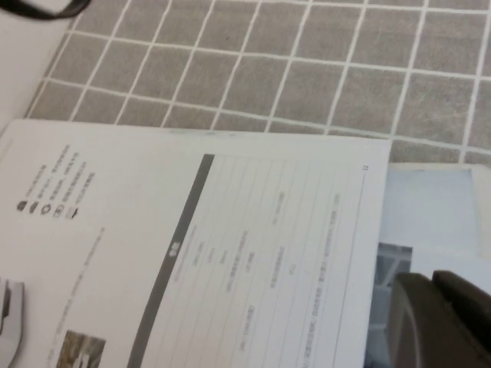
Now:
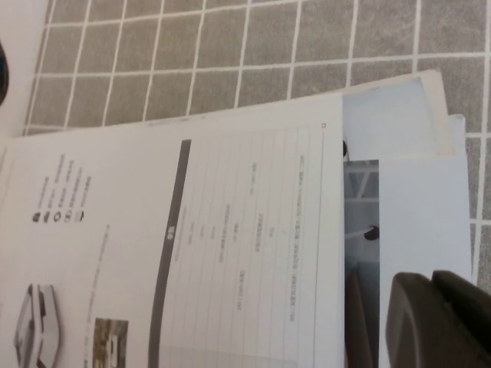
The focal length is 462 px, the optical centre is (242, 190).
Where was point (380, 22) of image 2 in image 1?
[429, 105]
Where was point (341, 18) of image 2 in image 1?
[388, 92]
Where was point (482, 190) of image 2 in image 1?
out of view
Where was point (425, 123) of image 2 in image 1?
[470, 220]
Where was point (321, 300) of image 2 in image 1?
out of view
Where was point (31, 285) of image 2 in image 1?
out of view
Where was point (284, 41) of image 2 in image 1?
[322, 102]
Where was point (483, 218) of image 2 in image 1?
out of view
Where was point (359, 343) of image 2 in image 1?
out of view
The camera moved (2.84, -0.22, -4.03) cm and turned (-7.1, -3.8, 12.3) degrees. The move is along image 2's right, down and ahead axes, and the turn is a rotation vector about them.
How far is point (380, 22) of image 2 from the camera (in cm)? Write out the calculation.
Same point in image 1: (429, 105)
Lens distortion: small
Without the rotation = (429, 105) rotated by (7.1, 3.8, -12.3) degrees = (443, -3)
Shift in x = 443 - 380 = 63 px
Pixels from centre = 443 - 242 = 201 px
Depth = (focal length × move right - pixels from centre × move ahead) / shift = (462 × 2.84 - 201 × (-4.03)) / 63 = (1312.08 - (-810.03)) / 63 = 2122.11 / 63 = 33.7 cm
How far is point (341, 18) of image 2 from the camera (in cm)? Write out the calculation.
Same point in image 1: (388, 92)
Lens distortion: small
Without the rotation = (388, 92) rotated by (7.1, 3.8, -12.3) degrees = (396, -7)
Shift in x = 396 - 341 = 55 px
Pixels from centre = 396 - 242 = 154 px
Depth = (focal length × move right - pixels from centre × move ahead) / shift = (462 × 2.84 - 154 × (-4.03)) / 55 = (1312.08 - (-620.62)) / 55 = 1932.7 / 55 = 35.1 cm
